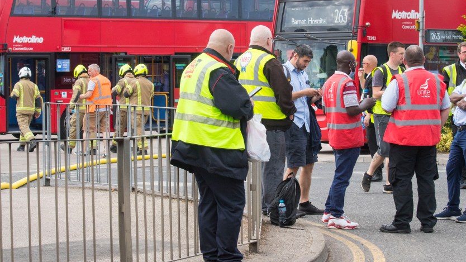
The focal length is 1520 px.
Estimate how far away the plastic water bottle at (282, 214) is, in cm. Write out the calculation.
Edges: (281, 199), (282, 226)
Real size ≈ 26.2 cm
Apparent size = sqrt((282 - 281)^2 + (226 - 199)^2) = 27 px
Depth = focal length * real size / apparent size = 1520 * 26.2 / 27 = 1475.0 cm
